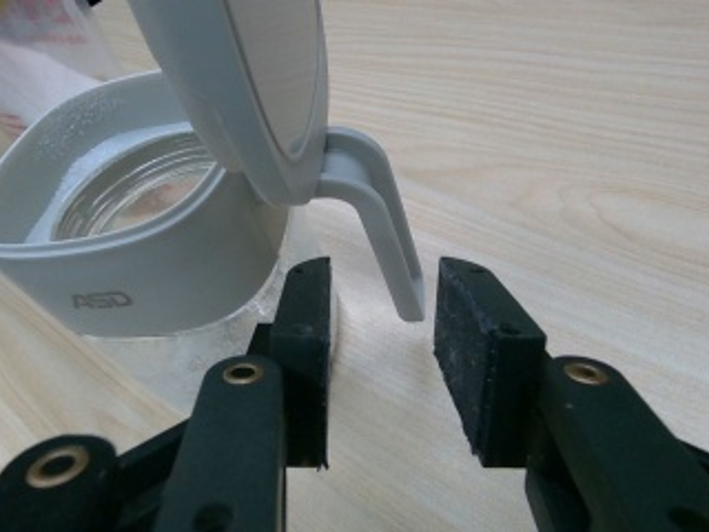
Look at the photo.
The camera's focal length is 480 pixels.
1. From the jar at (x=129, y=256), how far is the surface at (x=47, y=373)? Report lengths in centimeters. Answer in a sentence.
The segment joining the jar at (x=129, y=256) and the surface at (x=47, y=373) has a length of 15.4 centimeters.
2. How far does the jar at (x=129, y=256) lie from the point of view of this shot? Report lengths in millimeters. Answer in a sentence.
The jar at (x=129, y=256) sits 106 millimeters from the camera.
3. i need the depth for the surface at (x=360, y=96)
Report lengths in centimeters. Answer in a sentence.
The surface at (x=360, y=96) appears at a camera distance of 30.8 centimeters.
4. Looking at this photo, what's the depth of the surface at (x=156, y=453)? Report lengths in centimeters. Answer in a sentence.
The surface at (x=156, y=453) has a depth from the camera of 6.3 centimeters.
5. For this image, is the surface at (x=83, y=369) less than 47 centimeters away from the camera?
Yes.
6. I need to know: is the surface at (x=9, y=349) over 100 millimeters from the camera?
Yes.
